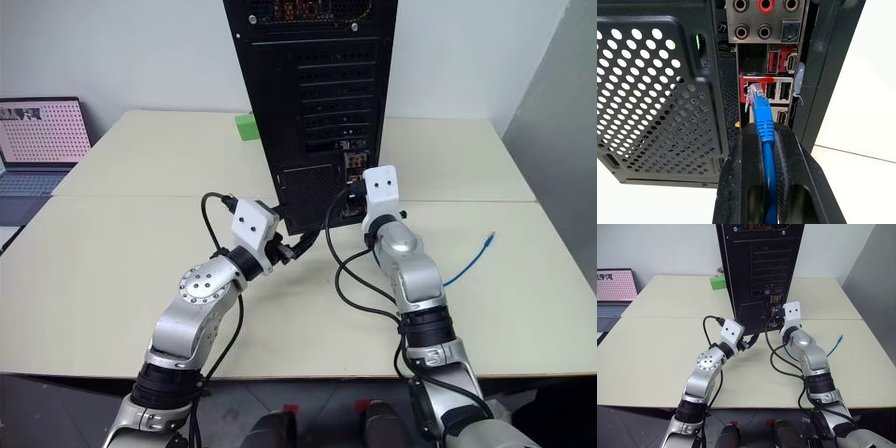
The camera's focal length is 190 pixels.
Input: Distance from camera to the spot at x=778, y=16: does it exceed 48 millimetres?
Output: yes
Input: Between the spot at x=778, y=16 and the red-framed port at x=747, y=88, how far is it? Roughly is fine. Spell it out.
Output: forty-seven millimetres
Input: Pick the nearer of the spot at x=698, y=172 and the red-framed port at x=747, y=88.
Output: the red-framed port at x=747, y=88
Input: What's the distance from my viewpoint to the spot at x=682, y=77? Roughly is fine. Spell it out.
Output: one hundred sixteen millimetres
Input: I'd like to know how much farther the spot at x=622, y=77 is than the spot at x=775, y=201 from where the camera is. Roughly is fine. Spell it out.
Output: fifty-two millimetres
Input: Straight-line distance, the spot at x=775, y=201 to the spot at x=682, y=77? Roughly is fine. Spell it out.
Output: eighty-nine millimetres
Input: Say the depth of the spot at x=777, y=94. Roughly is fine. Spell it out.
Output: one hundred twenty-four millimetres
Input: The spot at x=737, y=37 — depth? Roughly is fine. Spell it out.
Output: one hundred millimetres
